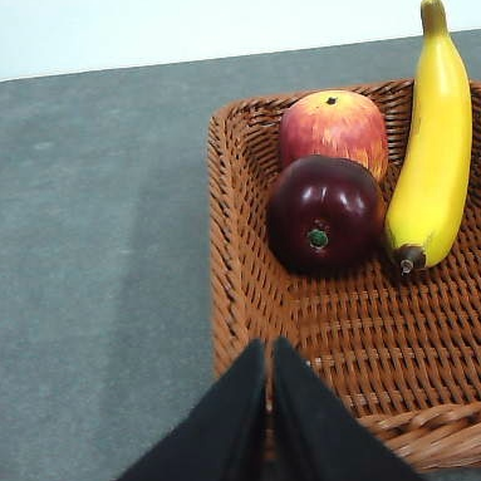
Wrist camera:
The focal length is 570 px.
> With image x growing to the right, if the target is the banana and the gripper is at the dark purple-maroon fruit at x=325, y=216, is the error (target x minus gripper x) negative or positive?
positive
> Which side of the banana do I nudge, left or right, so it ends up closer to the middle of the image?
right
